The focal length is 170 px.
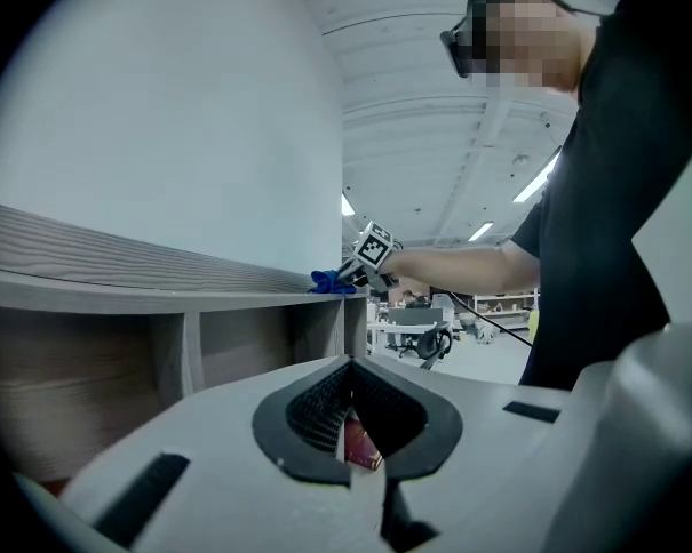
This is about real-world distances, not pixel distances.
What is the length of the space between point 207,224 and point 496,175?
3175mm

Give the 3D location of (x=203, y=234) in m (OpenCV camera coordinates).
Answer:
(-0.210, -0.060, 0.208)

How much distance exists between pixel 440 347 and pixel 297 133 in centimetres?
110.9

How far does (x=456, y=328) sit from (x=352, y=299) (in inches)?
172.78

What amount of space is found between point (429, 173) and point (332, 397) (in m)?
2.726

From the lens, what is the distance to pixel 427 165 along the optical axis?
1.894 meters

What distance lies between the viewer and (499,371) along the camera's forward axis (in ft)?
6.118

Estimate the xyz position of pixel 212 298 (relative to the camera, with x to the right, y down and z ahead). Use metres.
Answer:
(-0.101, 0.017, 0.111)

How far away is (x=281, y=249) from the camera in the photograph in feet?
1.272

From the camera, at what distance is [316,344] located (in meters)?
0.390

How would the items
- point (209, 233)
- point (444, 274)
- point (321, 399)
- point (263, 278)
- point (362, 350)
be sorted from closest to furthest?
point (321, 399) < point (209, 233) < point (263, 278) < point (444, 274) < point (362, 350)

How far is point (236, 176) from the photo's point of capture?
0.837ft

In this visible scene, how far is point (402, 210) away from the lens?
3.152 metres

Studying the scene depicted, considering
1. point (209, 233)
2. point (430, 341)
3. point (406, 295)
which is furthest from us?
point (406, 295)

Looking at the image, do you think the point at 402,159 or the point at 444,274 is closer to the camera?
the point at 444,274

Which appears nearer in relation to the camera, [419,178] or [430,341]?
[430,341]

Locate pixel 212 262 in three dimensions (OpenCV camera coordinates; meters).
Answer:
(-0.189, -0.019, 0.210)

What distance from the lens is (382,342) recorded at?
377.7 cm

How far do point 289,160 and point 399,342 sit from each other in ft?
13.102

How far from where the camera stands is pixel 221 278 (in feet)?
0.731

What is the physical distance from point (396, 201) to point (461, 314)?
10.525 ft

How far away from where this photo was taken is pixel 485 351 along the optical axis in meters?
2.713

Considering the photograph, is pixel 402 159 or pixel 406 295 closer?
pixel 402 159
